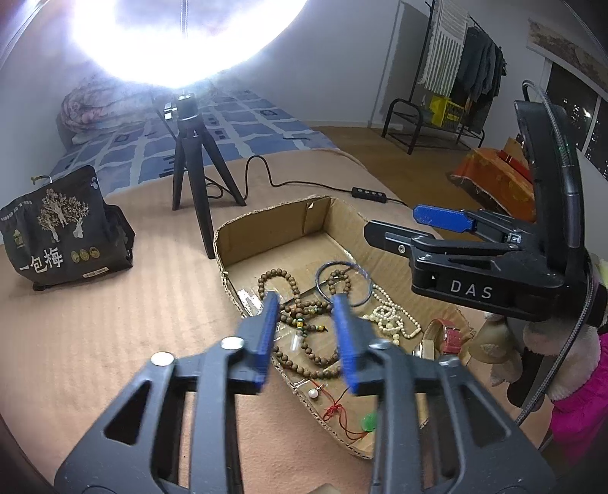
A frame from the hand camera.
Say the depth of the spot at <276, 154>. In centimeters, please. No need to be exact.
Close to 51 centimeters.
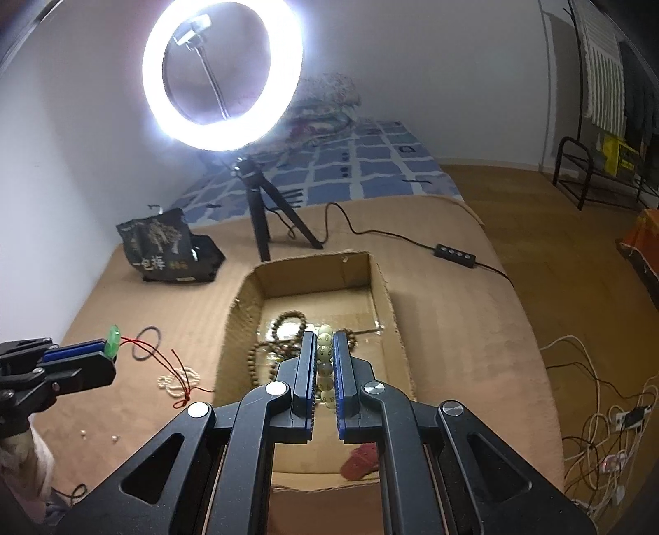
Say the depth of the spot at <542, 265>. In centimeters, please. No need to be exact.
Close to 71 centimeters.
